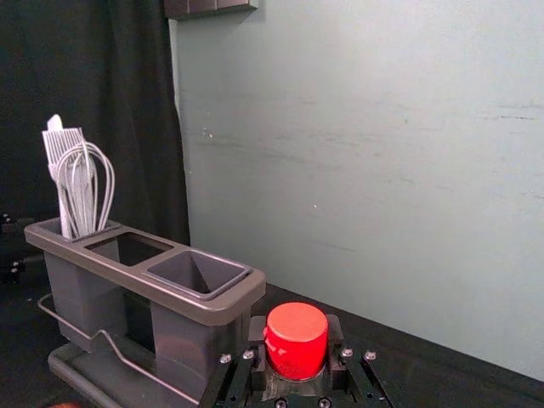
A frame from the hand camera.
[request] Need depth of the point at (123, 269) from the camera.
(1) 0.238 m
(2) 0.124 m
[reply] 1
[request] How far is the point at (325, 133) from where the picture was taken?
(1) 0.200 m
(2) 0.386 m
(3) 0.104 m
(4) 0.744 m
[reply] 4
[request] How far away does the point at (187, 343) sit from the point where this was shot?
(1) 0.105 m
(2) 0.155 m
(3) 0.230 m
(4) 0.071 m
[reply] 3
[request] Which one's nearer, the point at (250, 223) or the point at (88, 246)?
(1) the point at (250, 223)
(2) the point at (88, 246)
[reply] 2
